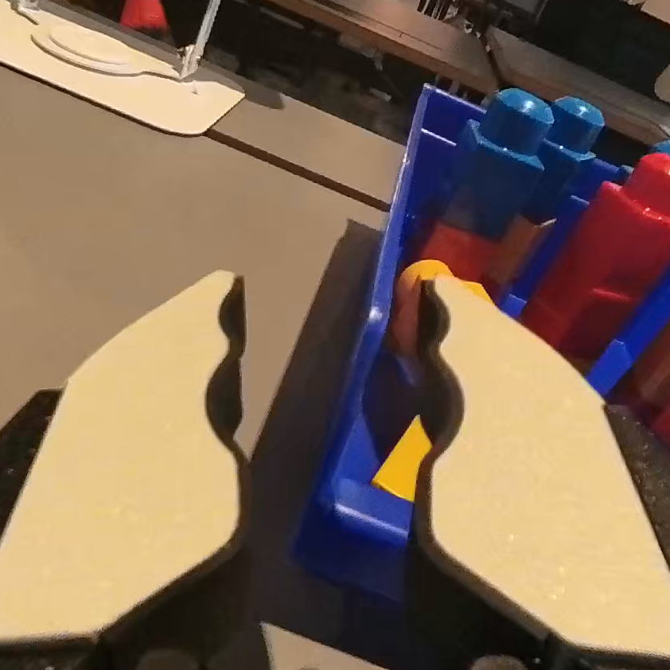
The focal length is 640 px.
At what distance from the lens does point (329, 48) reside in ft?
5.65

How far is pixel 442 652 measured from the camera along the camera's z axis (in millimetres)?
78

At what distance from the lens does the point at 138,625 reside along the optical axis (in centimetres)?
6.5

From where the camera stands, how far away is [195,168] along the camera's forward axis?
41.5 centimetres

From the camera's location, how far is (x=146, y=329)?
4.07 inches

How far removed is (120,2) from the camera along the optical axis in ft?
6.35

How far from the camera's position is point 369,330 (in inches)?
6.06

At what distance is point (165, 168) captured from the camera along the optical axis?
0.40 metres
